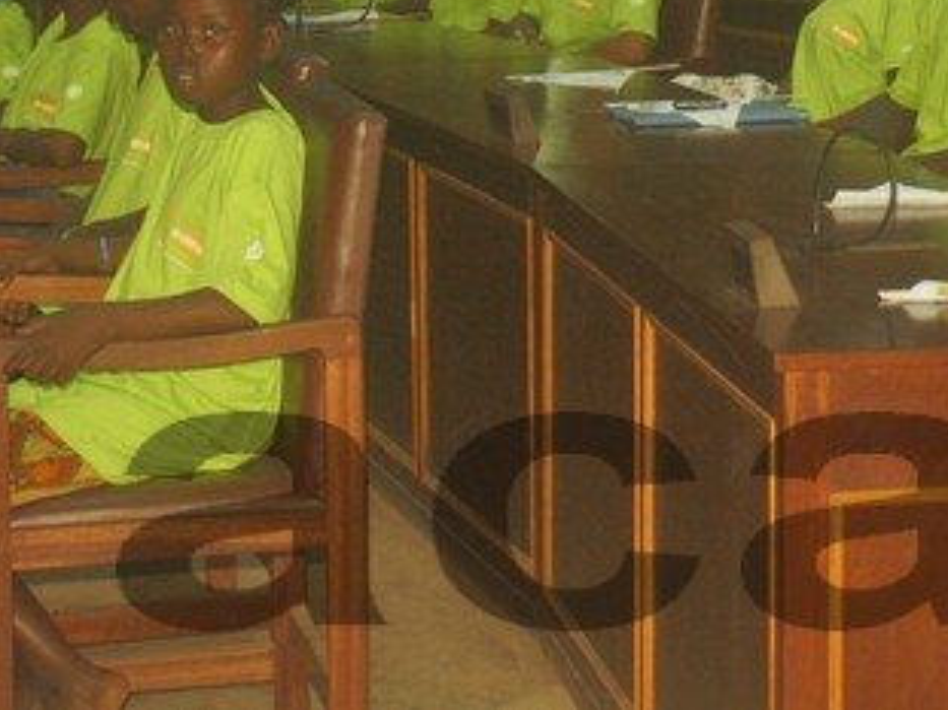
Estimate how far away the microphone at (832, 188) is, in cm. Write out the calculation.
Edge pixels: (835, 130), (835, 251)
Real size parallel to the image plane ≈ 15.3 cm
Size in the image = 251 − 130 = 121 px
Focal length ≈ 2660 px
Distance = focal length × real size ÷ size in the image = 2660 × 15.3 ÷ 121 = 336.3 cm
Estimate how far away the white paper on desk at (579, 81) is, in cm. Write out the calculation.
Edge pixels: (506, 79), (630, 79)
Real size parallel to the image plane ≈ 24.9 cm
Size in the image = 630 − 506 = 124 px
Distance = focal length × real size ÷ size in the image = 2660 × 24.9 ÷ 124 = 534.1 cm
